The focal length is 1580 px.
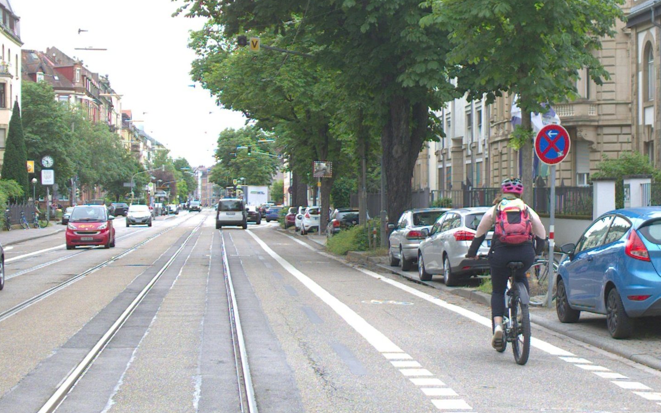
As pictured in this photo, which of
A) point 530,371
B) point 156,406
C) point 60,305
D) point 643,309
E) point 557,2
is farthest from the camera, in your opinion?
point 557,2

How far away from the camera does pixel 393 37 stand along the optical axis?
43.8 metres

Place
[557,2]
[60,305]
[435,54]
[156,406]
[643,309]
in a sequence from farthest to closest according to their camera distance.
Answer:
[435,54] → [557,2] → [60,305] → [643,309] → [156,406]

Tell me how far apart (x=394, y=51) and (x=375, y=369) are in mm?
28442

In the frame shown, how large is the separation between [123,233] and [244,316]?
34.0 meters

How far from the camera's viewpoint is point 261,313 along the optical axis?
21.0 m

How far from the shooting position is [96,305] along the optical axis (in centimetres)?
2241

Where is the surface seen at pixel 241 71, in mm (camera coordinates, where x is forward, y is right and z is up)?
(76668, -4311, 6494)

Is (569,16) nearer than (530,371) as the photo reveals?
No

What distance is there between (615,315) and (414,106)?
25.9 m

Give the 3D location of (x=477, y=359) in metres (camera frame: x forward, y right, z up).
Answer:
(15.26, 1.42, -1.47)

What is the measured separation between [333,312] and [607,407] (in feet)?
30.4

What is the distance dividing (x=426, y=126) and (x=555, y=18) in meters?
18.4

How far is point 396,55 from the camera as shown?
41988 mm

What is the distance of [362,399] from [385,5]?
2697cm

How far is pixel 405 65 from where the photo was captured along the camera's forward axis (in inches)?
1678

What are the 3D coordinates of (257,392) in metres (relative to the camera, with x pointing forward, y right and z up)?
(12.58, -0.58, -1.47)

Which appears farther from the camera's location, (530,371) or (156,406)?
(530,371)

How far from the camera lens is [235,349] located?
16.1 meters

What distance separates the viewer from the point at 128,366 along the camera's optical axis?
572 inches

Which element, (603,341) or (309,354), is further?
(603,341)

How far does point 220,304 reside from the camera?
22.8 meters

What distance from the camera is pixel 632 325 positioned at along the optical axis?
57.4 ft
